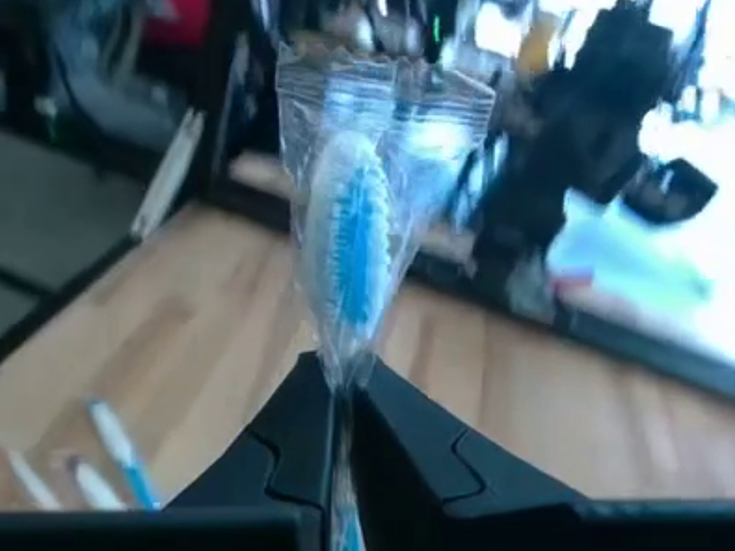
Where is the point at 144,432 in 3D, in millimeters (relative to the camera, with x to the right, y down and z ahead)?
(-163, 114, 423)

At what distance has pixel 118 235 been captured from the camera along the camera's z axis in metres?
0.608

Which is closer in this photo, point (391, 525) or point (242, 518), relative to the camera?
point (242, 518)

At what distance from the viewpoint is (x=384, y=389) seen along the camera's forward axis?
0.295ft

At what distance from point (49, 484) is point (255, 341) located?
8.83 inches

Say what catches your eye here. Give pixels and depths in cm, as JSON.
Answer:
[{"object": "wrapped toothbrush", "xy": [347, 231], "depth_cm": 10.1}]

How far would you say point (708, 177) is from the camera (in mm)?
545

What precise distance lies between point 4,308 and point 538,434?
0.483 metres

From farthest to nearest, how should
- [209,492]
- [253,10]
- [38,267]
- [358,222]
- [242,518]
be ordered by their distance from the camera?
[253,10]
[38,267]
[358,222]
[209,492]
[242,518]

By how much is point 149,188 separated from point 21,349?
25.7 cm

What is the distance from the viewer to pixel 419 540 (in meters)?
0.067

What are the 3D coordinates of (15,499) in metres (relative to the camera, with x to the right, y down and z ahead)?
(-0.216, 0.138, 0.345)

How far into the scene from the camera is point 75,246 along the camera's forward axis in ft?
1.874

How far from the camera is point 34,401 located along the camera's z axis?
408 millimetres

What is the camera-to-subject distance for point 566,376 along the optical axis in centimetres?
66.2

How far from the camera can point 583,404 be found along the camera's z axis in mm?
633

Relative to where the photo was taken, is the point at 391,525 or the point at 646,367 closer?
the point at 391,525

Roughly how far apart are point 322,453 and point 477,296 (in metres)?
0.665
